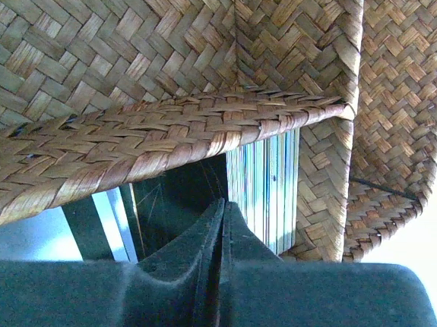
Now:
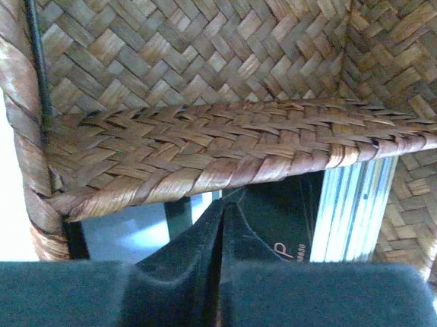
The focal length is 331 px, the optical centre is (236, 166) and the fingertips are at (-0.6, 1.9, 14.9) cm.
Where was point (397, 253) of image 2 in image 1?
[315, 226]
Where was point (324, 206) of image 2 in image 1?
[233, 192]
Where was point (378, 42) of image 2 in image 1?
[263, 28]
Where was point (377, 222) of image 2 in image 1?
[292, 201]
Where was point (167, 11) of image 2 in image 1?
[31, 17]
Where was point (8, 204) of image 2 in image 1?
out of view
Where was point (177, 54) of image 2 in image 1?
[53, 62]
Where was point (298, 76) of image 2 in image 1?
[193, 70]
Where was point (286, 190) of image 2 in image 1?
[196, 181]
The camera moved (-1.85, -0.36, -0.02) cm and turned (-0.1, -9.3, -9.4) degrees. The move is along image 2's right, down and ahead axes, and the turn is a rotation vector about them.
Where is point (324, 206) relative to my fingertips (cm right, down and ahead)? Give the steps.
Same point in image 1: (233, 192)
Lens distortion: small
With the camera's turn undone = (233, 192) rotated by (0.1, 9.3, 9.4) degrees = (283, 195)
Parallax in x = 283 - 324 = -41 px
Pixels from centre = 283 - 236 = 47 px
Depth = (focal length * move right - pixels from centre * move ahead) / parallax = (331 * (-1.85) - 47 * (-0.02)) / (-41) = (-612.35 - (-0.94)) / (-41) = -611.41 / (-41) = 14.9 cm
Right of the camera = (x - centre x) * depth / focal length = (324 - 236) * 14.9 / 331 = 4.0 cm
Down from the camera = (y - centre y) * depth / focal length = (206 - 166) * 14.9 / 331 = 1.8 cm
Offset = (right, down, depth) - fingertips = (4.0, 1.8, 14.9) - (-0.6, 1.9, 14.9) = (4.6, -0.1, 0.0) cm
If I closed now, would that point be between the fingertips? maybe
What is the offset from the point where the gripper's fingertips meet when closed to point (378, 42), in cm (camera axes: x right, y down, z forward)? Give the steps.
Same point in image 1: (263, 28)
Lens distortion: small
With the camera's turn undone = (263, 28) rotated by (0.1, 9.3, 9.4) degrees = (341, 34)
Parallax in x = 341 - 378 = -37 px
Pixels from centre = 341 - 236 = 105 px
Depth = (focal length * move right - pixels from centre * move ahead) / parallax = (331 * (-1.85) - 105 * (-0.02)) / (-37) = (-612.35 - (-2.1)) / (-37) = -610.25 / (-37) = 16.5 cm
Right of the camera ≈ 7.2 cm
Down from the camera ≈ -6.3 cm
Offset = (right, down, depth) - fingertips = (7.2, -6.3, 16.5) - (-0.6, 1.9, 14.9) = (7.8, -8.2, 1.6) cm
If I closed now, would that point be between the fingertips? no
